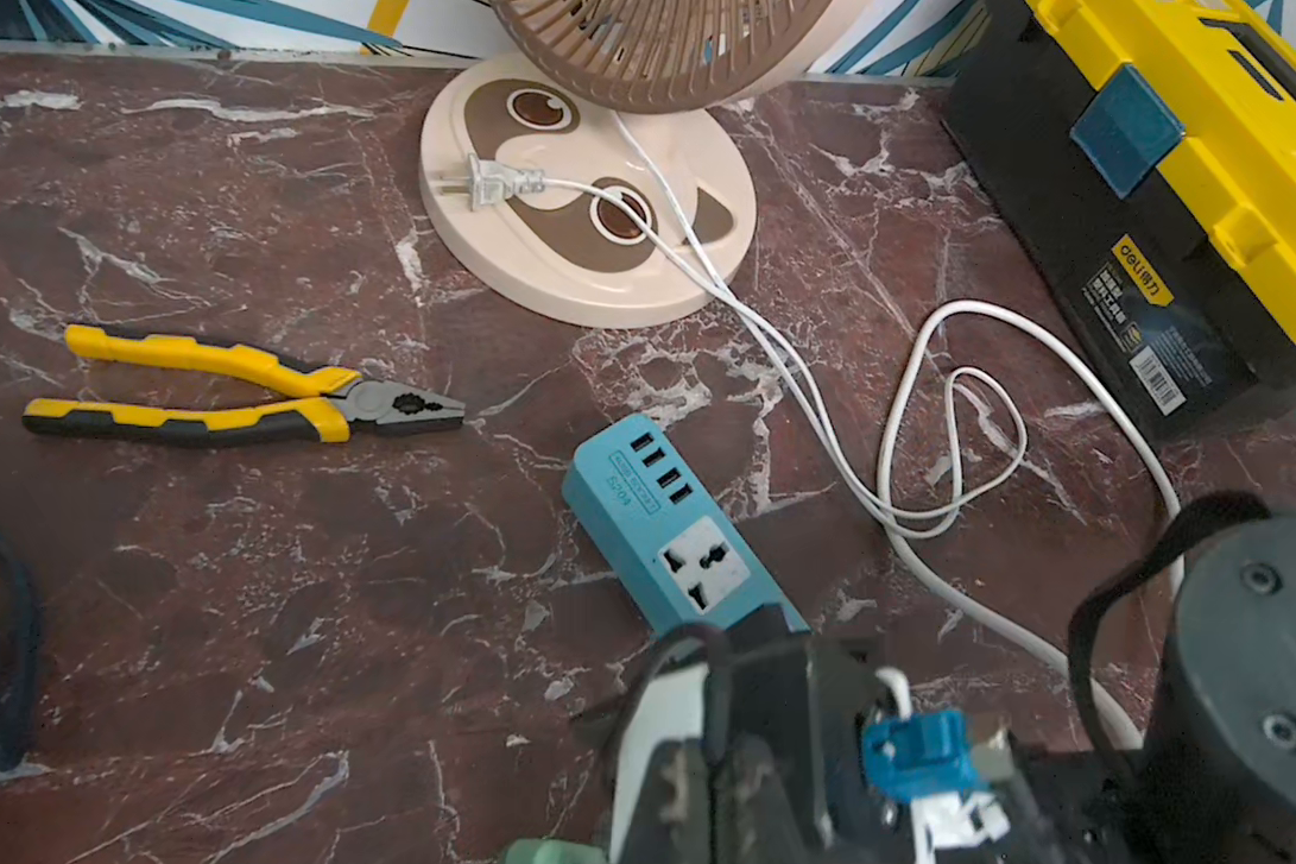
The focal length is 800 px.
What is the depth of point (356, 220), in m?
0.46
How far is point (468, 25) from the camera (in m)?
0.58
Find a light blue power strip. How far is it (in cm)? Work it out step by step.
Location: (650, 519)
Edges: (624, 588), (726, 513)
Size in the image = √((726 - 624)² + (588 - 513)²) = 127 px
Actual size ≈ 5.9 cm
Distance from the camera = focal length × actual size / size in the image = 800 × 5.9 / 127 = 37.2 cm
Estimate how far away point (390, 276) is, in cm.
44.6
